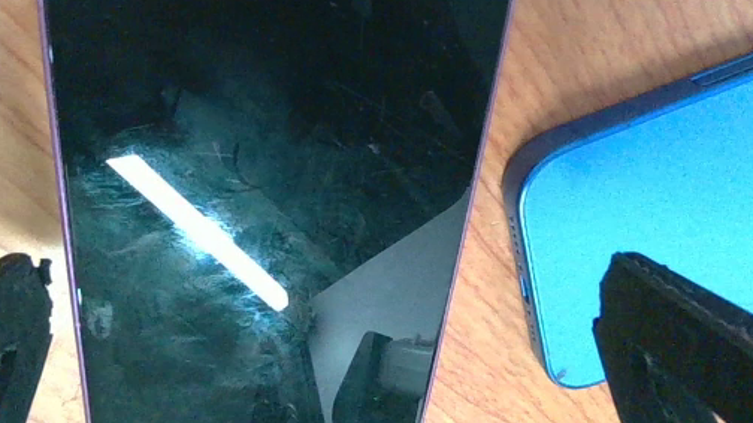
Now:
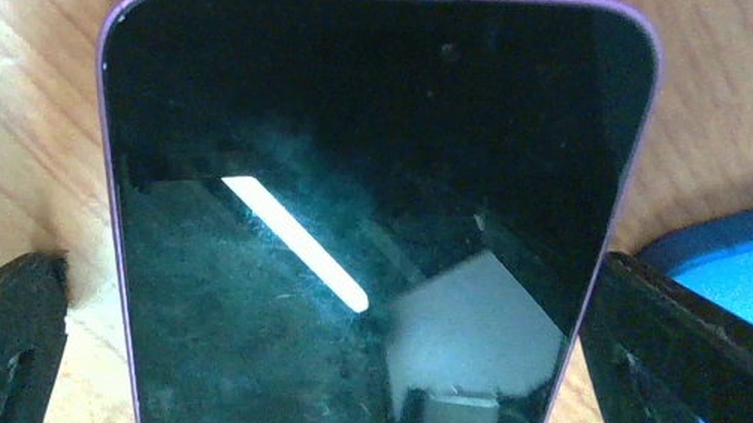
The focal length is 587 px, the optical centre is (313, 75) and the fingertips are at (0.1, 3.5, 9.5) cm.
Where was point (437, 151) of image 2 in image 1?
[341, 56]
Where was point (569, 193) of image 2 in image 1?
[452, 92]
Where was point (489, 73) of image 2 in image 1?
out of view
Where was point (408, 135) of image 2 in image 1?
[315, 41]
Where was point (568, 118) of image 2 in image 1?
[446, 24]
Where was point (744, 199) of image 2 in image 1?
[593, 101]
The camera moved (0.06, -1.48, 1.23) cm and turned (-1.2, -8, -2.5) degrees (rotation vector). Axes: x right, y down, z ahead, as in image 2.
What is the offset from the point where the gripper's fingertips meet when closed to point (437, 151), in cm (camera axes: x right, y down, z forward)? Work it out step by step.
In image 1: (341, 56)
Lens distortion: small
Without the rotation = (341, 56) rotated by (1.2, 8, 2.5) degrees = (425, 46)
Shift in y = 46 - 151 = -105 px
Pixels from centre = 46 - 75 = -29 px
Depth = (focal length * move down - pixels from centre * move ahead) / shift = (587 * (-1.48) - (-29) * 1.23) / (-105) = (-868.76 - (-35.67)) / (-105) = -833.09 / (-105) = 7.9 cm
Right of the camera = (x - centre x) * depth / focal length = (437 - 313) * 7.9 / 587 = 1.7 cm
Down from the camera = (y - centre y) * depth / focal length = (151 - 75) * 7.9 / 587 = 1.0 cm
Offset = (right, down, depth) - fingertips = (1.7, 1.0, 7.9) - (0.1, 3.5, 9.5) = (1.6, -2.5, -1.6) cm
Is that point where the fingertips would close? no
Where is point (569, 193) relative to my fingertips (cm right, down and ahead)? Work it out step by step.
In image 1: (452, 92)
Lens distortion: small
Without the rotation = (452, 92) rotated by (1.2, 8, 2.5) degrees = (541, 88)
Shift in y = 88 - 193 = -105 px
Pixels from centre = 88 - 75 = 13 px
Depth = (focal length * move down - pixels from centre * move ahead) / shift = (587 * (-1.48) - 13 * 1.23) / (-105) = (-868.76 - 15.99) / (-105) = -884.75 / (-105) = 8.4 cm
Right of the camera = (x - centre x) * depth / focal length = (569 - 313) * 8.4 / 587 = 3.7 cm
Down from the camera = (y - centre y) * depth / focal length = (193 - 75) * 8.4 / 587 = 1.7 cm
Offset = (right, down, depth) - fingertips = (3.7, 1.7, 8.4) - (0.1, 3.5, 9.5) = (3.6, -1.8, -1.1) cm
Is that point where the fingertips would close? no
